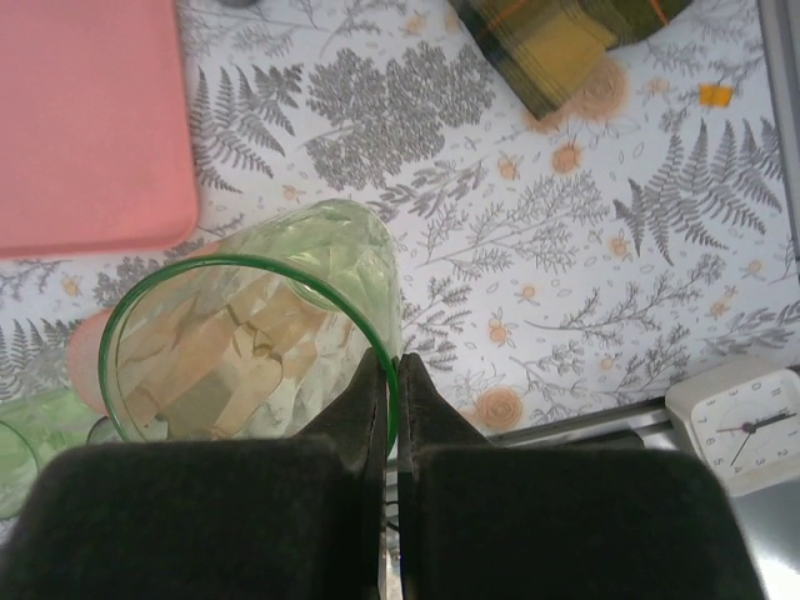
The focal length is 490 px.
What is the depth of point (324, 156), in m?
0.392
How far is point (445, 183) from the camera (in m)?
0.389
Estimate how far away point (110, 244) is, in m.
0.411
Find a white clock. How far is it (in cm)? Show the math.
Location: (734, 413)
Opposite edges: (724, 365), (763, 487)
Span in pixels = sqrt((763 - 724)^2 + (487 - 365)^2) = 128 px
Actual span: about 10.1 cm
Depth = focal length * actual span / span in pixels = 490 * 10.1 / 128 = 38.7 cm
